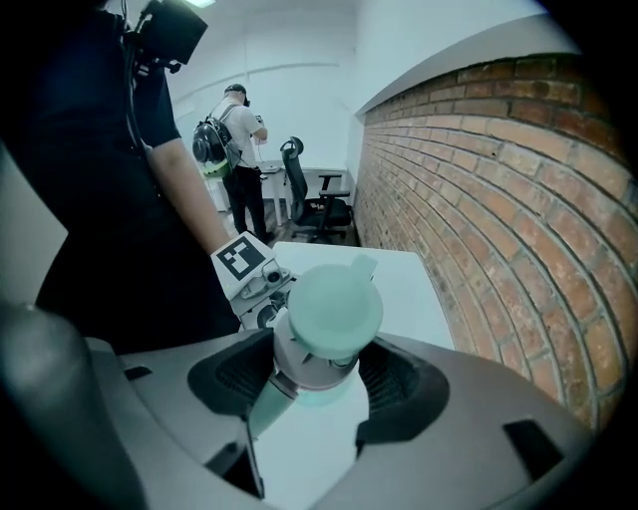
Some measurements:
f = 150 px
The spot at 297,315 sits 0.07 metres from the camera.
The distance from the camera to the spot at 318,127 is 1.61 metres.
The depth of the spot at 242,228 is 1.63 metres.
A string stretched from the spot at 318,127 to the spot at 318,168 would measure 0.68 metres.
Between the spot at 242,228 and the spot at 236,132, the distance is 1.01 metres.
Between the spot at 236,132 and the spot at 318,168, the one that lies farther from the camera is the spot at 318,168.
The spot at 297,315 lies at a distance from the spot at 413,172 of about 0.83 metres.
